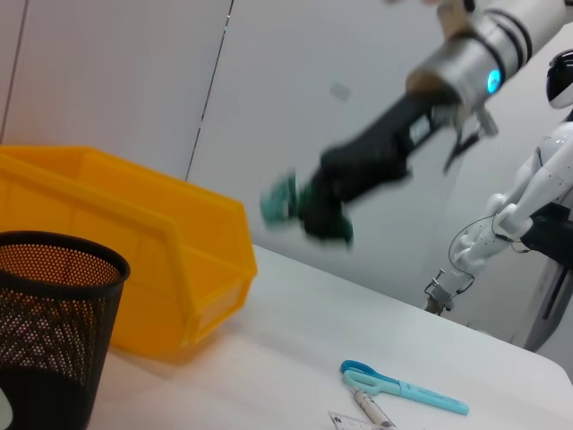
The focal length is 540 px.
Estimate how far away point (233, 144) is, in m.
0.864
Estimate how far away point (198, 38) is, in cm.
78.2
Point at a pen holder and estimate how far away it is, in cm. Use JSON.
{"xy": [56, 385], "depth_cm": 29.9}
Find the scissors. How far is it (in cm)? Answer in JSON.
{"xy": [359, 375], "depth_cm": 49.9}
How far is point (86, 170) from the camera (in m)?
0.556
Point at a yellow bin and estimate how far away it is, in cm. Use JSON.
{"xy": [156, 221], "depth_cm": 39.7}
